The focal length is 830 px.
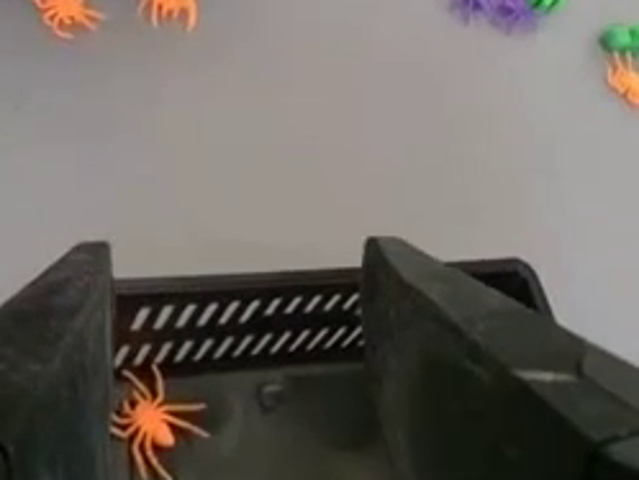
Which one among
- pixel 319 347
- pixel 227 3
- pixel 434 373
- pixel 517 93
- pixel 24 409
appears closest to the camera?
pixel 24 409

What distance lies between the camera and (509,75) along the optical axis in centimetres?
39.3

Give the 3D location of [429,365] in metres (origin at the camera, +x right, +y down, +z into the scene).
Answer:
(0.011, 0.013, 0.091)

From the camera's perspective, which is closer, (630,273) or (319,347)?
(319,347)

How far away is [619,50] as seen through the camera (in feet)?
1.414

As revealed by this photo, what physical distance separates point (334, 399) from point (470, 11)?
0.206 meters

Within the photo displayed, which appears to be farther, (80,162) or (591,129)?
(591,129)

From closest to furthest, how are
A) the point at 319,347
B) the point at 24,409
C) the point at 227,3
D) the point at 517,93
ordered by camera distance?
the point at 24,409
the point at 319,347
the point at 227,3
the point at 517,93

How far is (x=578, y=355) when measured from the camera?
3.16 inches

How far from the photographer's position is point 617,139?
0.406m

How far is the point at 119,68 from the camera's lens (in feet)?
1.000

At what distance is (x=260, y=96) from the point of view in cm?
32.8

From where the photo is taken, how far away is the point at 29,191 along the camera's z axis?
27.0cm

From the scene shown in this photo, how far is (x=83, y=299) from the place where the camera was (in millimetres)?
85

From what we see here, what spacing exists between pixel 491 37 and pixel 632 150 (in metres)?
0.080

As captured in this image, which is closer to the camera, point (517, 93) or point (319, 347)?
point (319, 347)

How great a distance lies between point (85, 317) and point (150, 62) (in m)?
0.246

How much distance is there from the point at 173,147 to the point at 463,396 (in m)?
0.232

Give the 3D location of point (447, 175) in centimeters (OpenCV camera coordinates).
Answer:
(5.0, -2.7, 35.2)

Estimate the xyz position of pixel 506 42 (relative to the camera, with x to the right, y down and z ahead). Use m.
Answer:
(0.085, -0.093, 0.403)

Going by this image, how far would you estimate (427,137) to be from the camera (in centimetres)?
35.7

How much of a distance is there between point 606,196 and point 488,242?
72 mm
